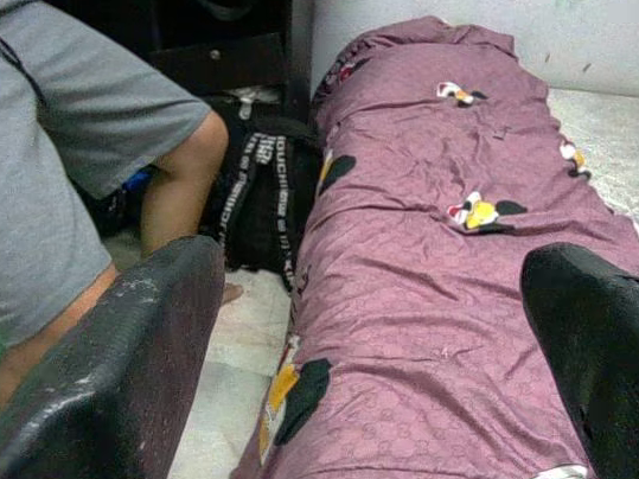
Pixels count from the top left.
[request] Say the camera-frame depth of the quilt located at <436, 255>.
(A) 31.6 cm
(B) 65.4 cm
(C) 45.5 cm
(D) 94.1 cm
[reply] B
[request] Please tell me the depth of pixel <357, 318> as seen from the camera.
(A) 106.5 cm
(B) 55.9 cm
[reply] B
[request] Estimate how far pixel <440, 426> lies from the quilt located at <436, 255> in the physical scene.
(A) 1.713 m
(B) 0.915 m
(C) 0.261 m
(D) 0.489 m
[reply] C
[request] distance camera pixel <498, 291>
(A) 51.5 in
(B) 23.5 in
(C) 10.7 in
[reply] B
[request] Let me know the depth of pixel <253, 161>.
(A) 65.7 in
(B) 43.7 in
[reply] B
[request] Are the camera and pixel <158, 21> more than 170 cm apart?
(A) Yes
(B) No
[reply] B
